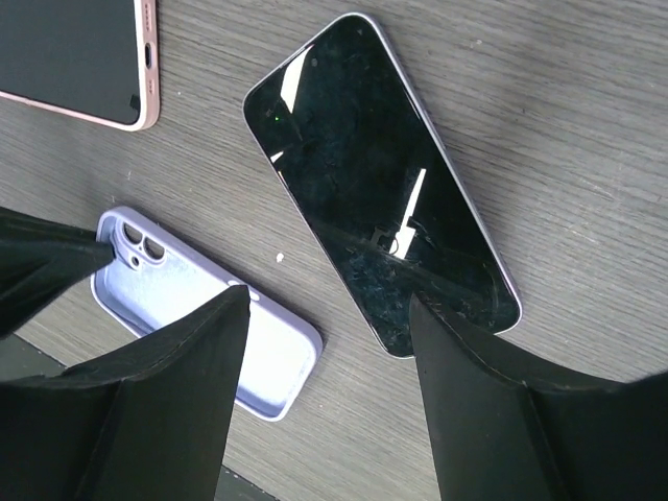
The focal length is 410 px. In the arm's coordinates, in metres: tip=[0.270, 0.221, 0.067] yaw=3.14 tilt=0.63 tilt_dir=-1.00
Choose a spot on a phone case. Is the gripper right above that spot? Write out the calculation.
Phone case: pixel (147, 291)
Where the gripper would land: (364, 258)
Gap right in the image ≈ -0.145 m
Gap up in the image ≈ -0.046 m
Image right, in the arm's axes = (cos(yaw), sin(yaw)) = (cos(3.14), sin(3.14)) = (-1.000, 0.002)
Image up, in the arm's axes = (-sin(yaw), cos(yaw)) = (-0.002, -1.000)
Move = gap right * image right + gap up * image up = -0.145 * (-1.000, 0.002) + (-0.046) * (-0.002, -1.000) = (0.145, 0.046) m
Target = tip + move = (0.270, 0.221) + (0.145, 0.046) = (0.415, 0.267) m
Length of the move = sqrt(0.145^2 + 0.046^2) = 0.152 m
Lined up (within 0.02 m)? 0.152 >= 0.02, so no
